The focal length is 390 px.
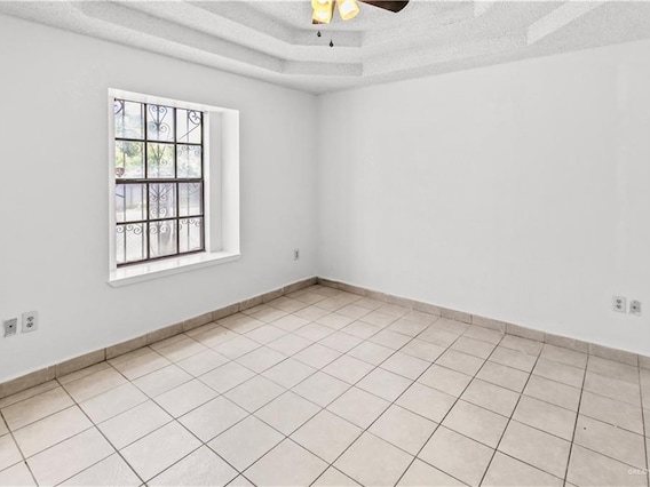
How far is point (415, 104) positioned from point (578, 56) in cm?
139

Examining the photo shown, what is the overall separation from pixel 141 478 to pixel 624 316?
3.39 m

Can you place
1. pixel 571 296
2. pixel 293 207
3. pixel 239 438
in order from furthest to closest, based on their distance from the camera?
1. pixel 293 207
2. pixel 571 296
3. pixel 239 438

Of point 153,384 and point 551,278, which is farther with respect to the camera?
point 551,278

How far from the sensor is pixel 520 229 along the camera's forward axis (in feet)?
11.1

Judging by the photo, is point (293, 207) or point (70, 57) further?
point (293, 207)

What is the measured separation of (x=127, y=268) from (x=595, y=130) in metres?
3.93

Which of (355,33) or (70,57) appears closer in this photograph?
(70,57)

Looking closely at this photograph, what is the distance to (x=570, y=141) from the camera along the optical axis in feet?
9.99

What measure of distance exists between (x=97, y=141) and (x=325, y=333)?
2.38 meters

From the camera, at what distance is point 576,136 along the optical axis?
9.90ft

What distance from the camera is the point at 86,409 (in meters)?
2.34

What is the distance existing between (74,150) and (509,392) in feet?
11.2

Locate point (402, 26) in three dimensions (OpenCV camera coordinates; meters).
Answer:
(0.61, -1.71, 3.04)

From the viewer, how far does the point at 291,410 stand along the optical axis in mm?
2347

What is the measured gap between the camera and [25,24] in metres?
2.41

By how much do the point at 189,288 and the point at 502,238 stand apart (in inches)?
114

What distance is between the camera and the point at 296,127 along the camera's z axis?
453 cm

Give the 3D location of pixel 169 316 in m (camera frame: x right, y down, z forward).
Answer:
(-1.37, 0.64, 3.40)

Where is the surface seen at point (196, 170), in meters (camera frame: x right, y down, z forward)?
(-1.30, -0.73, 3.88)

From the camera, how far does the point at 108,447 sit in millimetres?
2012

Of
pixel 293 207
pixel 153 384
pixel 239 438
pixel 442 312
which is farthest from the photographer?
pixel 293 207

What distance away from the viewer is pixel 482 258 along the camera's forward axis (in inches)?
142
